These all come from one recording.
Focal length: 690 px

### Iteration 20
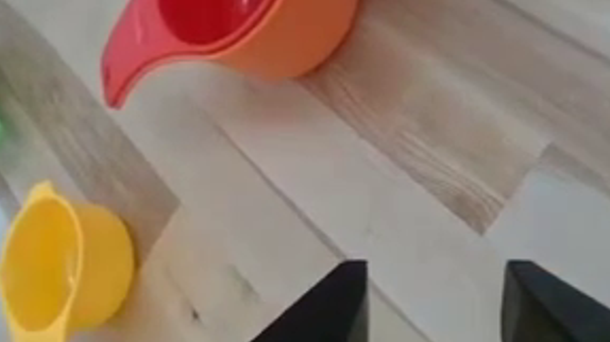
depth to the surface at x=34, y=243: 38.2 centimetres
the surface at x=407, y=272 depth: 26.9 centimetres

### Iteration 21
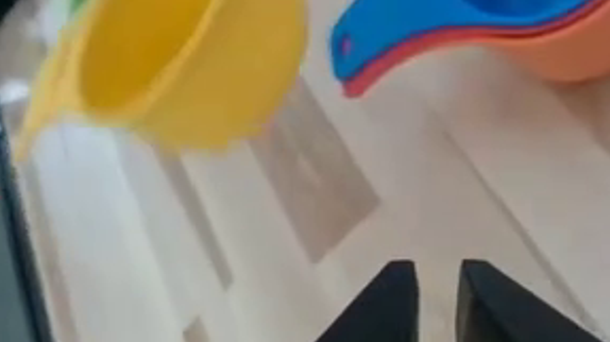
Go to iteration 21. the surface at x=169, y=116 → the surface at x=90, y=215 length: 28.9 centimetres
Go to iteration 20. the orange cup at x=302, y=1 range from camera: 28.5 centimetres
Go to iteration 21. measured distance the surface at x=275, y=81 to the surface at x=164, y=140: 3.5 centimetres
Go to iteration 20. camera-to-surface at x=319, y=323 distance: 8.1 centimetres
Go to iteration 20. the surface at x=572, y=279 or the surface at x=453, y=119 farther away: The surface at x=453, y=119
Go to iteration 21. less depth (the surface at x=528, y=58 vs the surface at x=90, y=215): The surface at x=528, y=58
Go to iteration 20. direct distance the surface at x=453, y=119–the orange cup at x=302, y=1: 7.9 centimetres
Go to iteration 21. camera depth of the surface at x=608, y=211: 24.3 centimetres
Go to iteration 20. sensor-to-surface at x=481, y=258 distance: 25.0 centimetres
